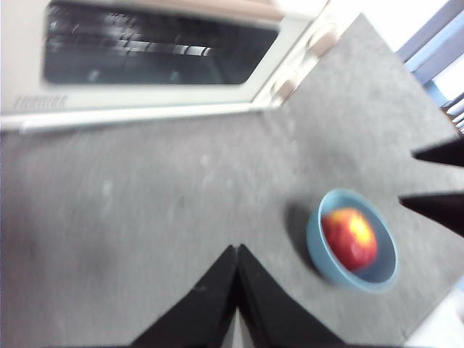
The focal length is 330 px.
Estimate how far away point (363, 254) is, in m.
0.38
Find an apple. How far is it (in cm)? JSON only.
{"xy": [349, 236], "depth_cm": 38.2}
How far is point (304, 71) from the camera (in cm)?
44.6
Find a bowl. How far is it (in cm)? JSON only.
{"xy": [320, 242], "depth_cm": 37.8}
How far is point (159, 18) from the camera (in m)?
0.28
